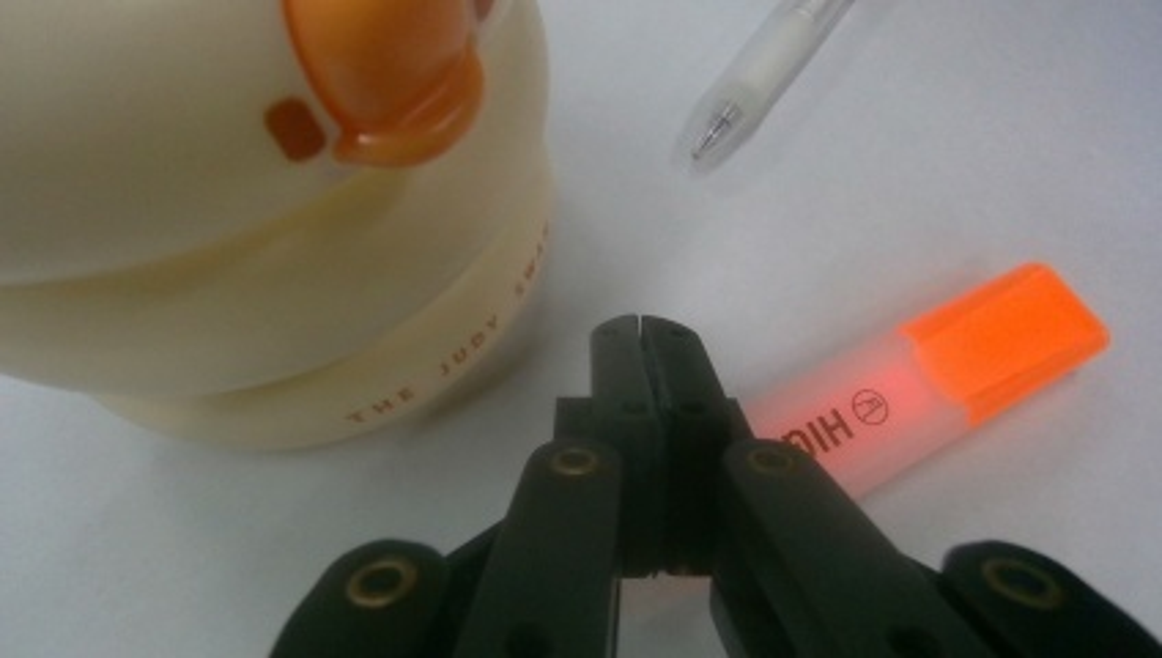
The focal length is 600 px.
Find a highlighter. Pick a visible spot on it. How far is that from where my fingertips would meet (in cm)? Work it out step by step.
Where the fingertips would meet: at (632, 368), depth ≈ 11.4 cm
Highlighter: at (905, 390), depth ≈ 11.5 cm
Ahead = object depth − fingertip depth = 11.5 − 11.4 = 0.1 cm
Right of the fingertips ≈ 5.3 cm
Down from the fingertips ≈ 0.4 cm
Straight-line distance = √(ahead² + right² + down²) = √(0.1² + 5.3² + 0.4²) = 5.3 cm
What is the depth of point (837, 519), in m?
0.062
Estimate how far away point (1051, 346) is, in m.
0.120
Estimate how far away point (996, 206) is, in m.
0.151
